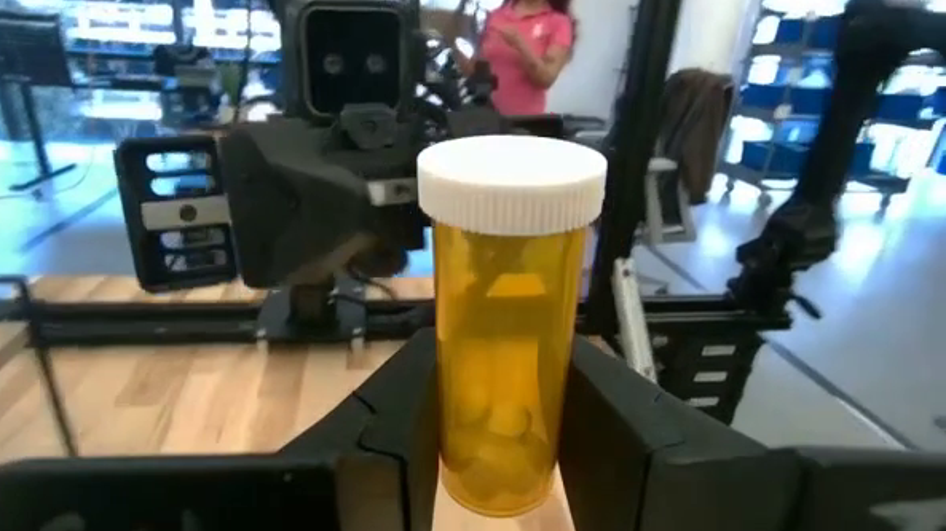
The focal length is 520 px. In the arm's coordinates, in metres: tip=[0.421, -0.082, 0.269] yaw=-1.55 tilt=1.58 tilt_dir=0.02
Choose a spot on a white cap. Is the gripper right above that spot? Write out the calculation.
White cap: at (511, 185)
Where the gripper would land: below the image
Error right in the image ~ -0.004 m
Error up in the image ~ -0.031 m (as if seen from straight overhead; perspective puts the point's pixel above the landing spot)
Image right, in the arm's axes = (cos(yaw), sin(yaw)) = (cos(-1.55), sin(-1.55)) = (0.021, -1.000)
Image up, in the arm's axes = (-sin(yaw), cos(yaw)) = (1.000, 0.021)
Move = error right * image right + error up * image up = -0.004 * (0.021, -1.000) + (-0.031) * (1.000, 0.021) = (-0.031, 0.003) m
Target = tip + move = (0.421, -0.082) + (-0.031, 0.003) = (0.390, -0.079) m
Length of the move = sqrt((-0.031)**2 + 0.003**2) = 0.031 m
Lined up (within 0.02 m)? 0.031 >= 0.02, so no
